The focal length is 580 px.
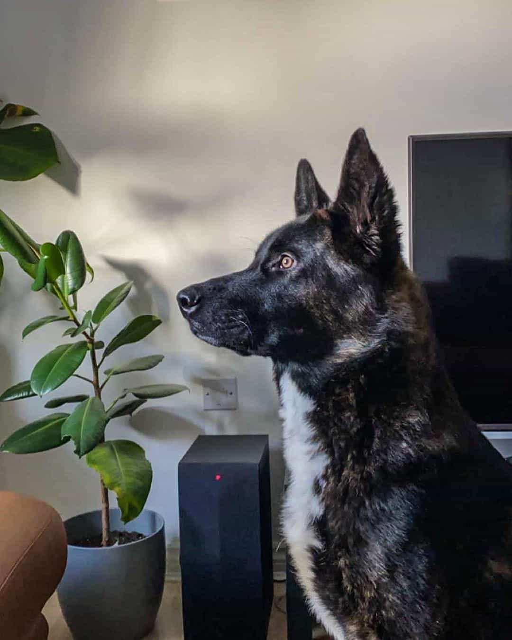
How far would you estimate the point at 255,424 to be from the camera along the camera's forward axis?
194 cm

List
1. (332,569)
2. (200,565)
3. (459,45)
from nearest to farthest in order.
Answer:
1. (332,569)
2. (200,565)
3. (459,45)

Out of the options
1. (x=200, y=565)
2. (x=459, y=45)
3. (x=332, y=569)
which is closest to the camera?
(x=332, y=569)

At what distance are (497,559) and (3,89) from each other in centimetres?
196

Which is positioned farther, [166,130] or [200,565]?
[166,130]

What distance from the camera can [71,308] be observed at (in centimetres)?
168

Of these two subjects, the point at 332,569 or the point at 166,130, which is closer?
the point at 332,569

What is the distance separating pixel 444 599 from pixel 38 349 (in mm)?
1551

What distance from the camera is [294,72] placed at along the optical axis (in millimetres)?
1830

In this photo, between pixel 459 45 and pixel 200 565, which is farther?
pixel 459 45

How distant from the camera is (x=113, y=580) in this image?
1.56 meters

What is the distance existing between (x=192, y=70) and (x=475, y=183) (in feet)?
3.14

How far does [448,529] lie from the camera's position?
0.91m

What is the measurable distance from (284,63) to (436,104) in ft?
1.63

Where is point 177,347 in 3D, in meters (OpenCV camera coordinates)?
(-0.26, 0.09, 1.94)

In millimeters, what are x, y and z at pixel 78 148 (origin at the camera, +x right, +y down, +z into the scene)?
(-588, -569, 1918)

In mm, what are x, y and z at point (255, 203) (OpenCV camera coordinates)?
(-1, -380, 1880)

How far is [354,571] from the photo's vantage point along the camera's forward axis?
3.07 feet

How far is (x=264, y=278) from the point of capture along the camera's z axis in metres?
1.14

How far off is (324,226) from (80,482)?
142cm

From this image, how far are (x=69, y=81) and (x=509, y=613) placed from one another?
6.19ft

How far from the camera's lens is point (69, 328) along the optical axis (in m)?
1.86

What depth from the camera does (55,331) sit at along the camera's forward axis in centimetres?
198
